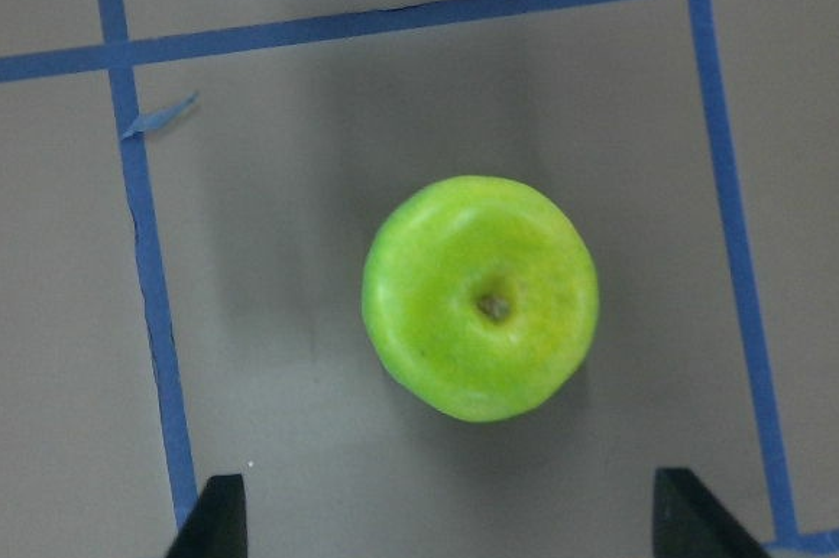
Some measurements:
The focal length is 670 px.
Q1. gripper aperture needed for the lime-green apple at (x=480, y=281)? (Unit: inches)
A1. 3

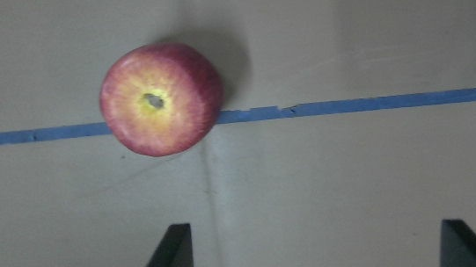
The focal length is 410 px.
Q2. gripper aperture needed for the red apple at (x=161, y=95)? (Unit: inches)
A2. 3

